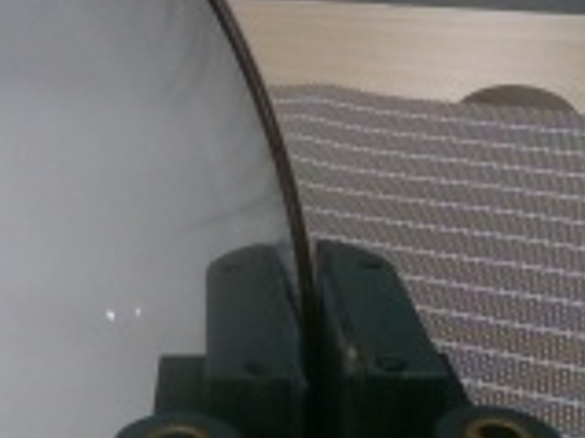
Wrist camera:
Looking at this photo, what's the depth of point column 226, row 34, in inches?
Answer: approx. 4 in
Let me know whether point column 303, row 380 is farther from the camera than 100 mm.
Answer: nope
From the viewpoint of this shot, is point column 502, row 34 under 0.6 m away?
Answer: yep
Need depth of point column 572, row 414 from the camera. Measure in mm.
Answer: approx. 243 mm
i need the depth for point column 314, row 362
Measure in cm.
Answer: approx. 9 cm
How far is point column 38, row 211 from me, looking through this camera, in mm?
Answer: approx. 146 mm
